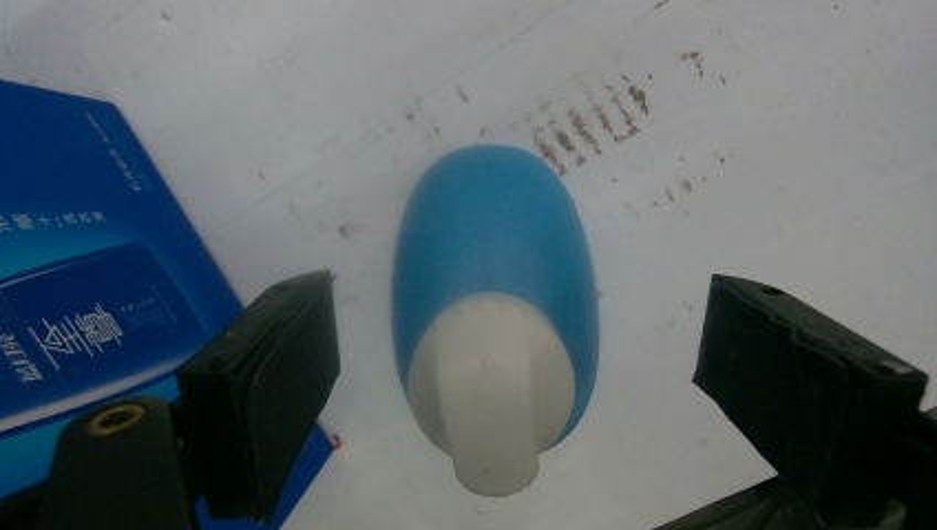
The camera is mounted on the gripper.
The white cap less wide than 7cm?
A. Yes
B. No
A
So how far away from us is the white cap in this picture?
A. 5.6cm
B. 8.3cm
B
distance the white cap at [493, 378] and the box at [118, 299]
A. 11.1cm
B. 39.2cm
C. 20.8cm
D. 73.7cm
C
Guess how far the bottle at [496, 305] is from the lens.
A. 14.0cm
B. 20.4cm
C. 9.6cm
C
